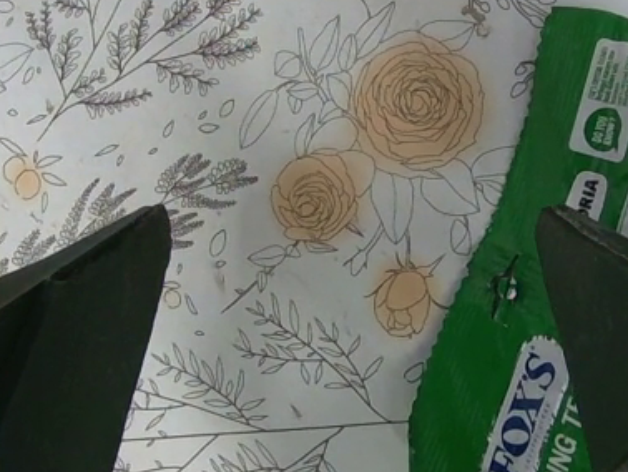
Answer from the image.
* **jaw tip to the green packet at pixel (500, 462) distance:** 7.4 cm
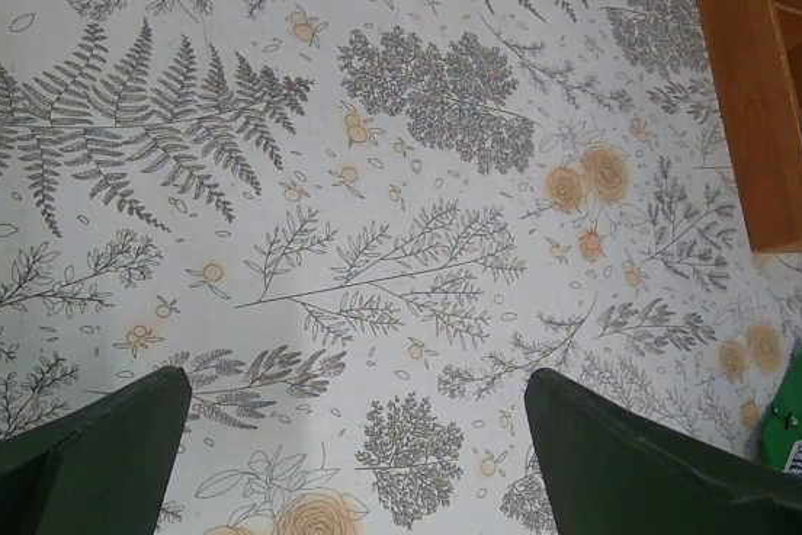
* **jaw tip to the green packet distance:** 39.5 cm
